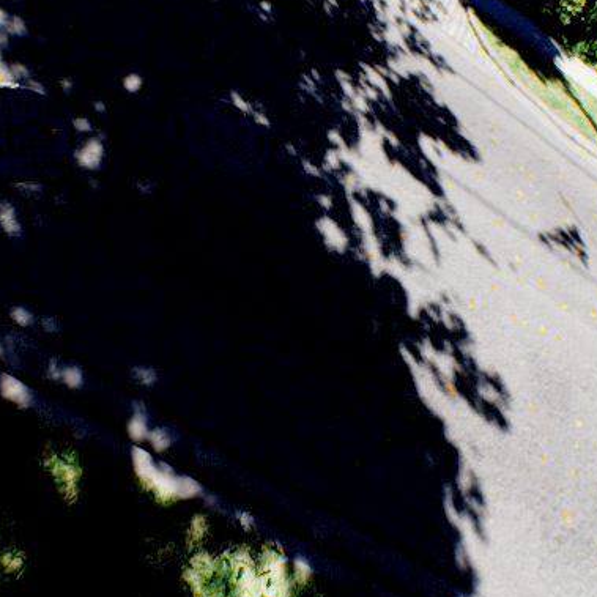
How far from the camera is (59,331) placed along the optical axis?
13.3 ft

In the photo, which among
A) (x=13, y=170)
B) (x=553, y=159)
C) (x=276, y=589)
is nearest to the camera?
(x=276, y=589)

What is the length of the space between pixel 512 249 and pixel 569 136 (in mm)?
4089

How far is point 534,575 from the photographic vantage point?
515 centimetres

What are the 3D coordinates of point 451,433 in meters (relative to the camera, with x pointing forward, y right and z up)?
(5.41, 1.60, -1.39)

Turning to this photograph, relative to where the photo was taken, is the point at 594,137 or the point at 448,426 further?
the point at 594,137

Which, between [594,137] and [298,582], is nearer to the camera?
[298,582]

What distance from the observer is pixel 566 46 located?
1133cm

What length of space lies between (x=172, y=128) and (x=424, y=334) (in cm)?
365

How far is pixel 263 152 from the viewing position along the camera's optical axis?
19.3 ft

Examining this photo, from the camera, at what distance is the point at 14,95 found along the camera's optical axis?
472 centimetres

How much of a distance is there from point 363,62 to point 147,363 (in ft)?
19.2

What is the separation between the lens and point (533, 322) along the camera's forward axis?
267 inches

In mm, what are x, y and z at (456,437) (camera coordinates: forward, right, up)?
(5422, 1647, -1425)

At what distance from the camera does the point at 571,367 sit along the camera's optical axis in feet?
22.1

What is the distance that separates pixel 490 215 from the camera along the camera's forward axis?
7397 mm

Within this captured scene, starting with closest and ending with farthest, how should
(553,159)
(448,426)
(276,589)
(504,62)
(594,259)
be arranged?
(276,589) < (448,426) < (594,259) < (553,159) < (504,62)

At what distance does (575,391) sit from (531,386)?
78 cm

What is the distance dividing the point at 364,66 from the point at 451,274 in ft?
11.8

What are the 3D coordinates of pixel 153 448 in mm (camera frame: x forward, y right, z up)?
(4040, -1142, -1159)

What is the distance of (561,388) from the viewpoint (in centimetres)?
648

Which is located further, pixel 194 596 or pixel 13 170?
pixel 13 170

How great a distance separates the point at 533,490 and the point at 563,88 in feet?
28.1
